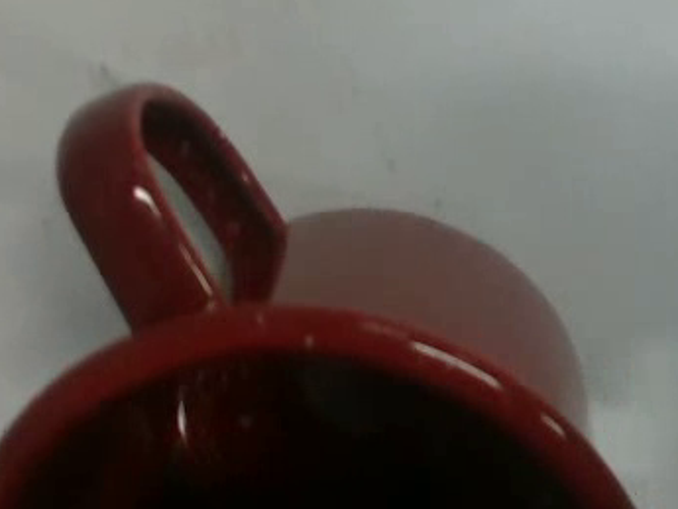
depth at the surface at (14, 177):
24.1 cm
the surface at (2, 40) camera depth:
23.4 cm
camera range to the surface at (629, 183):
22.6 cm
the surface at (14, 177) ↔ the surface at (443, 183) distance:
8.5 cm
camera-to-surface at (641, 342) distance:
23.3 cm
distance from camera to the surface at (539, 166):
22.7 cm
camera-to-surface at (443, 183) distance:
23.1 cm
